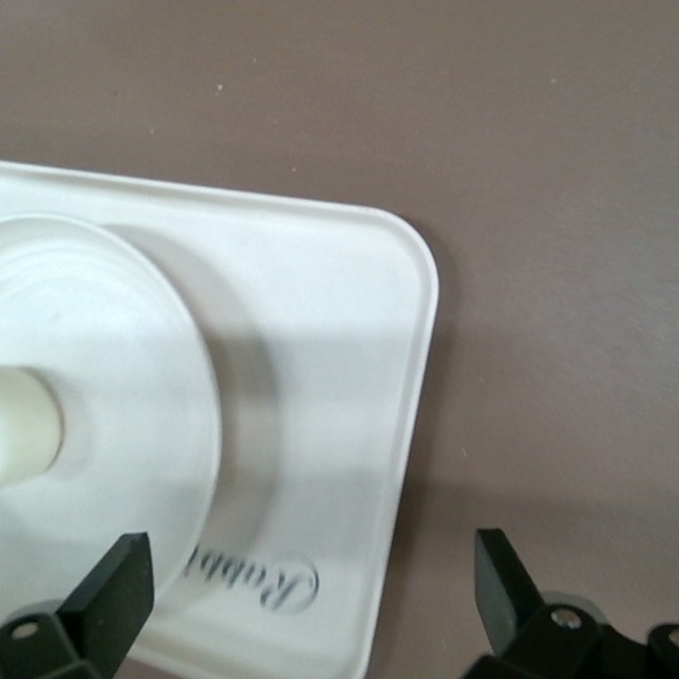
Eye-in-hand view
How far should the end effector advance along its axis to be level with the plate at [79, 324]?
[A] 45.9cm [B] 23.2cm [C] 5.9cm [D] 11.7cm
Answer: [D]
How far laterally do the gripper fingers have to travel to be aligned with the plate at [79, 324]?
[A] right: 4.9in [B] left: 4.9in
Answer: [B]
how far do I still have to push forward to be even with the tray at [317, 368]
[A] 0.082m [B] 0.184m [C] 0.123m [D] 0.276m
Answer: [A]
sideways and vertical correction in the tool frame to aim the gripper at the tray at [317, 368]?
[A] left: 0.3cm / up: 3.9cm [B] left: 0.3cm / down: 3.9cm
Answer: [A]
